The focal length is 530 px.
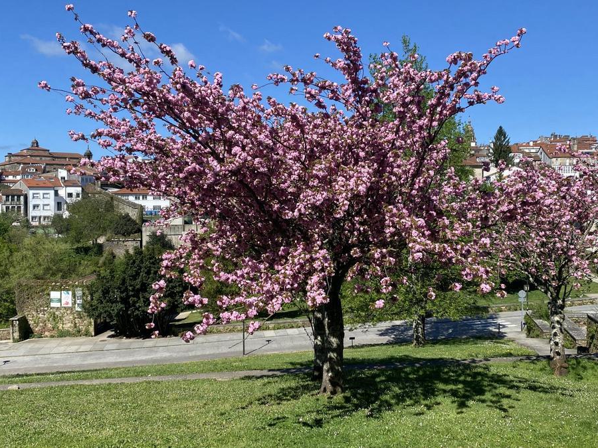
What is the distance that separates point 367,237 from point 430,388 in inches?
183

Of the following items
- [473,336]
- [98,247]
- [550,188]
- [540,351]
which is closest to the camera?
[550,188]

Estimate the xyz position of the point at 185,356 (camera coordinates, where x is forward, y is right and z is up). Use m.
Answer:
(29.42, -6.26, -7.31)

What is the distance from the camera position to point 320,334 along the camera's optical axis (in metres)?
12.9

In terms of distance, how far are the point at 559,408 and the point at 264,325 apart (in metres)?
27.5

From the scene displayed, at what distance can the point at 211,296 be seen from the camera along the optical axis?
36018 mm

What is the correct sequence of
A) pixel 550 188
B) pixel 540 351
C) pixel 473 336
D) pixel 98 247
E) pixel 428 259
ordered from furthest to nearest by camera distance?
pixel 98 247 > pixel 473 336 > pixel 540 351 > pixel 550 188 > pixel 428 259

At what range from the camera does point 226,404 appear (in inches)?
480

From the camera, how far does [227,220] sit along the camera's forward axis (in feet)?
37.6

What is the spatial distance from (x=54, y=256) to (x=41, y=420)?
1581 inches

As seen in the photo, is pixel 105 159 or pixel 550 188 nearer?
pixel 105 159

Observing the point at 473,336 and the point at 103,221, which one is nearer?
the point at 473,336

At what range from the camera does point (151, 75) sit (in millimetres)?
9657

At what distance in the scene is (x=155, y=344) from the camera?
33399 mm

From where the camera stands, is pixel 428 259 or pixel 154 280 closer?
pixel 428 259

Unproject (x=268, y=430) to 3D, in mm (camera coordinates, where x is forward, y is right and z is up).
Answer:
(9789, -554, -3798)

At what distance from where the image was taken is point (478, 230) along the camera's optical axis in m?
11.0

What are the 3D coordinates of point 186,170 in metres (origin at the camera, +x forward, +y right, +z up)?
(9.81, -2.07, 0.98)

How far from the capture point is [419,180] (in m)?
10.8

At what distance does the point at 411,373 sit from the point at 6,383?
14054mm

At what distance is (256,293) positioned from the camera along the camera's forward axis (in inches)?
398

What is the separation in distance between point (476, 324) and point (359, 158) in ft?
96.1

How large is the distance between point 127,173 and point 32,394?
8.40 meters
